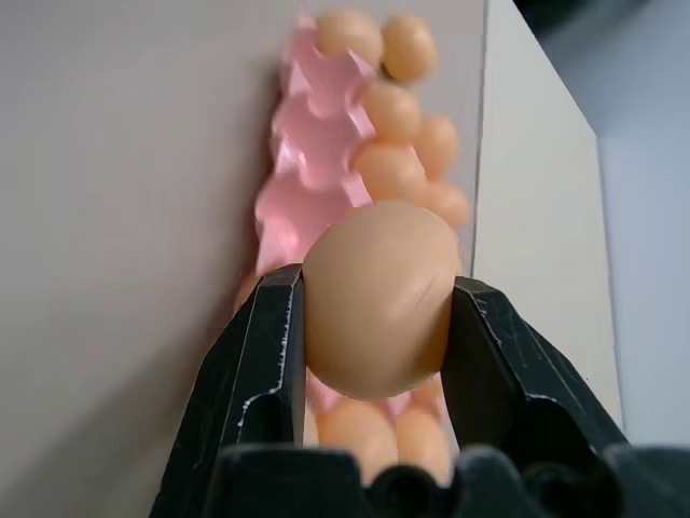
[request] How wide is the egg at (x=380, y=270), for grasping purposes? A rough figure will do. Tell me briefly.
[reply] Just about 3cm.
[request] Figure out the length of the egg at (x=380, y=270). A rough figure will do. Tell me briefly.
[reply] Looks like 4cm.
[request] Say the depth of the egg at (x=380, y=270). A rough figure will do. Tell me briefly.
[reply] Roughly 8cm.
